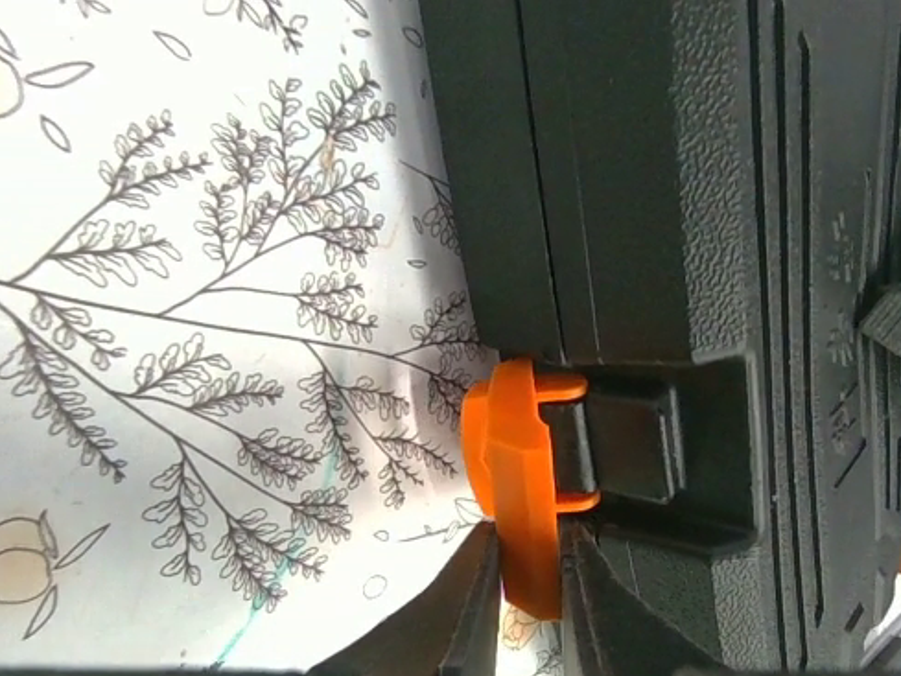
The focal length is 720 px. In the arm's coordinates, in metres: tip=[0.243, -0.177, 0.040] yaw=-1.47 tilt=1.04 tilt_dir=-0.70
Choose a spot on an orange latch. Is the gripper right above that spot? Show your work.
Orange latch: at (502, 430)
Where the gripper would land: (428, 507)
Offset right in the picture: about -0.015 m, after correcting for the viewing angle (in raw pixels, the point is right of the landing spot)
Offset up in the picture: about 0.027 m
Picture right, in the arm's axes = (cos(yaw), sin(yaw)) = (cos(-1.47), sin(-1.47)) = (0.101, -0.995)
Picture up, in the arm's axes = (-sin(yaw), cos(yaw)) = (0.995, 0.101)
Move = offset right * picture right + offset up * picture up = -0.015 * (0.101, -0.995) + 0.027 * (0.995, 0.101) = (0.025, 0.018) m
Goal = tip + move = (0.243, -0.177) + (0.025, 0.018) = (0.268, -0.159) m
Length of the move = sqrt(0.025^2 + 0.018^2) = 0.031 m
Lined up (within 0.02 m)? 0.031 >= 0.02, so no
